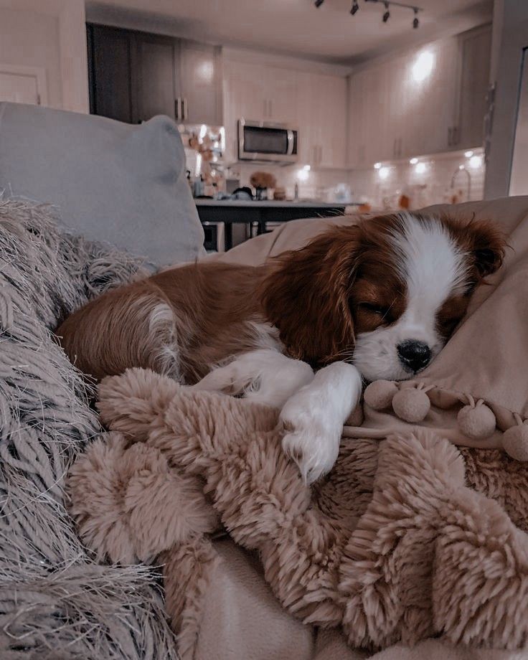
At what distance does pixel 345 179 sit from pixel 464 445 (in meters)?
9.48

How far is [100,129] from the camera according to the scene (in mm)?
1996

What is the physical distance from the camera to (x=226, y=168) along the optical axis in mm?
8539

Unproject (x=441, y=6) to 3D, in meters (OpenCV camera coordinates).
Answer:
(2.19, -4.00, 6.51)

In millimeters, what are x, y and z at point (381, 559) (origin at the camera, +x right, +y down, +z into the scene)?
(135, 265, 608)

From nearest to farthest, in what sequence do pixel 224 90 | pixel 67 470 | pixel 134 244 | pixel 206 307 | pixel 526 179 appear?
1. pixel 67 470
2. pixel 206 307
3. pixel 134 244
4. pixel 526 179
5. pixel 224 90

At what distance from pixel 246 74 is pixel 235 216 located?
205 inches

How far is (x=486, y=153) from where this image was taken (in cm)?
570

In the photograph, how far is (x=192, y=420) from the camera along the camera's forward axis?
2.56 ft

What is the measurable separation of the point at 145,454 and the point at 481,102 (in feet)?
24.3

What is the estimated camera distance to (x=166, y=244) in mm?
2035

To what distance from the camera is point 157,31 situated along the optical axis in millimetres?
7445

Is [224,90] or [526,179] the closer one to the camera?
[526,179]

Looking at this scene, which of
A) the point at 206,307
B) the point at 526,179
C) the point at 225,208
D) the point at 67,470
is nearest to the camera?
the point at 67,470

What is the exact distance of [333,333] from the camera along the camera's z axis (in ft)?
3.60

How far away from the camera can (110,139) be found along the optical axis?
199cm

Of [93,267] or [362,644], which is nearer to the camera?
[362,644]

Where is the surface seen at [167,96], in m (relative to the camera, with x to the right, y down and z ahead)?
(-1.37, -3.32, 7.48)

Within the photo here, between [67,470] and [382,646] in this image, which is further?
[67,470]

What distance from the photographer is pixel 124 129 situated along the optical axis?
209 centimetres

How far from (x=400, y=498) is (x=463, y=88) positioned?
7.66 metres

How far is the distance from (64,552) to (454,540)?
0.48 m

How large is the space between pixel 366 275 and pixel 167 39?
7.48m
